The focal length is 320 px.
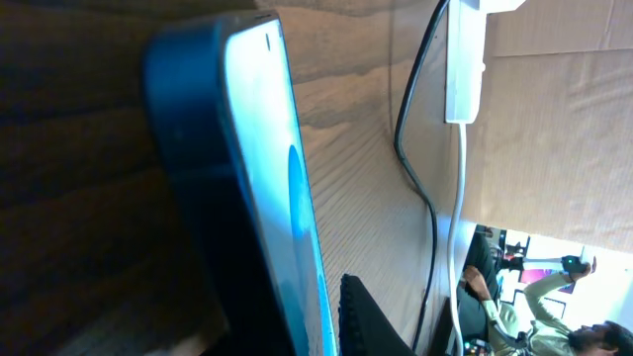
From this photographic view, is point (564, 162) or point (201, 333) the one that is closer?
point (201, 333)

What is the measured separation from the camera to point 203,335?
9.4 centimetres

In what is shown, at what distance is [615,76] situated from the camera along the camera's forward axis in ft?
1.876

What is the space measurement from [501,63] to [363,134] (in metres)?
0.641

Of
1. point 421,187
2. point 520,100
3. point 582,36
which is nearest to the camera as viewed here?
point 421,187

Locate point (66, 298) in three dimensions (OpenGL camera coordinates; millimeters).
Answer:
(-50, -24, -62)

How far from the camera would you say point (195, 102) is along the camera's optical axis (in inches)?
1.53

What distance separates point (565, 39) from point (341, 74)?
66.4cm

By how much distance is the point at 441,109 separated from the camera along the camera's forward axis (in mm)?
313

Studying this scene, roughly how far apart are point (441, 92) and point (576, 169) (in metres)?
0.558

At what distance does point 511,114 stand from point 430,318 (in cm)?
50.0

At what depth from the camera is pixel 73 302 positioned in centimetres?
6.4

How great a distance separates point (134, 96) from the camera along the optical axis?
0.225ft

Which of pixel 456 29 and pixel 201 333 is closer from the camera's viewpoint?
pixel 201 333

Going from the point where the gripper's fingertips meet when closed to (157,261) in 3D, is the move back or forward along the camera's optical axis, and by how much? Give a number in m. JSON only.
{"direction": "back", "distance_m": 0.017}

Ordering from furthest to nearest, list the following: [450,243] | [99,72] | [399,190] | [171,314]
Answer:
[450,243]
[399,190]
[171,314]
[99,72]

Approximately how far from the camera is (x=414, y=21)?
21.6cm

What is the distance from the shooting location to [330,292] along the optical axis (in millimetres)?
163

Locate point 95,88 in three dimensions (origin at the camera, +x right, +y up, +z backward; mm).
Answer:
(-44, 18, -62)

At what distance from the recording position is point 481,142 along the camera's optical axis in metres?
0.643

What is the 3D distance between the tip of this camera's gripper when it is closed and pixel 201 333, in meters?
0.035

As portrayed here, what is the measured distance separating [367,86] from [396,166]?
0.241ft

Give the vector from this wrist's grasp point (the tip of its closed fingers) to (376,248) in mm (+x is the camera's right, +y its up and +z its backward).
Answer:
(38, -12, -115)

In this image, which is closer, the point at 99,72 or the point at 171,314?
the point at 99,72

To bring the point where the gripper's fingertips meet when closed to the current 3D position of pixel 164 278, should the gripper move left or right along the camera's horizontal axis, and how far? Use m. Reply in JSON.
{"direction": "left", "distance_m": 0.038}

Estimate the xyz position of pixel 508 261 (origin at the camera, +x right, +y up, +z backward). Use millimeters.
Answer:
(1275, -558, -2143)
